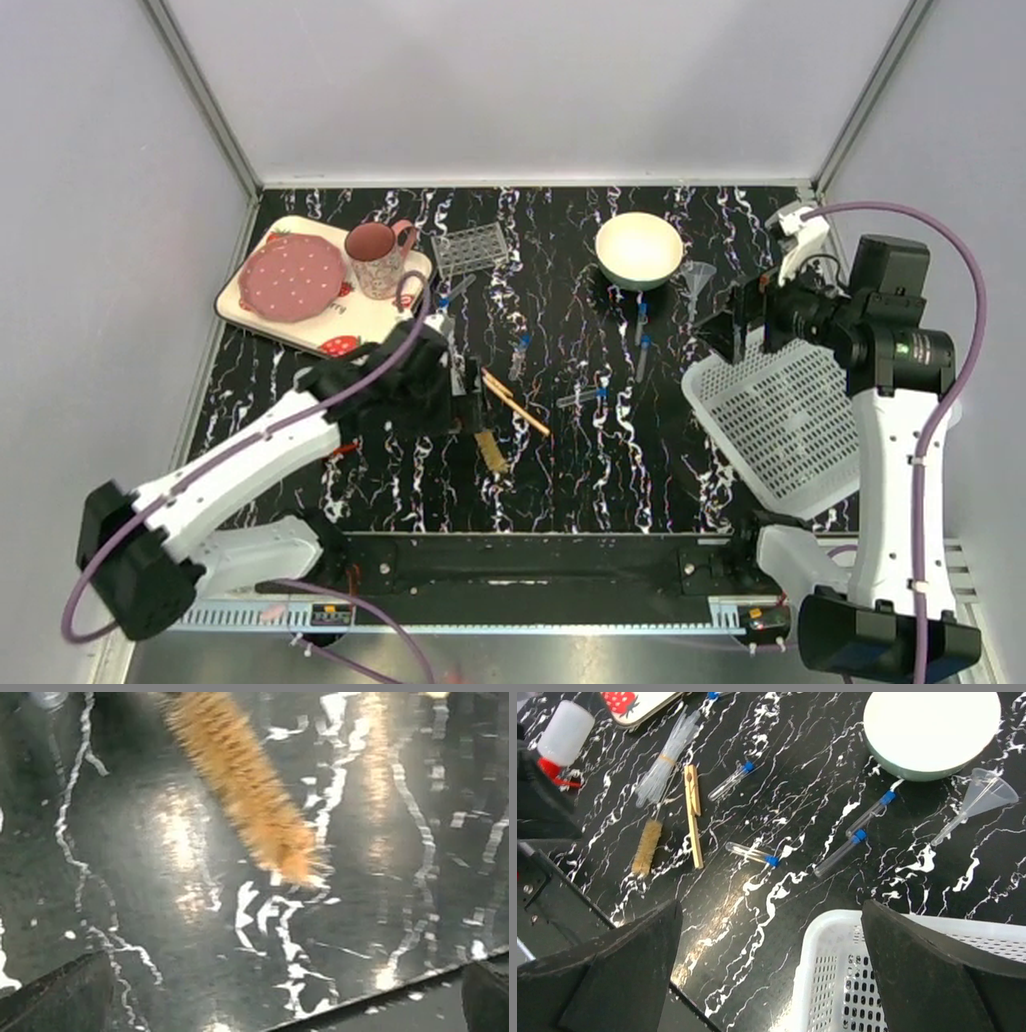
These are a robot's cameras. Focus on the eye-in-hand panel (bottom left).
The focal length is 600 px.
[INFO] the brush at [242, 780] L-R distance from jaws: Left 0.8 inches
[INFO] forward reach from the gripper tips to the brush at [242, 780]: 4.1 inches
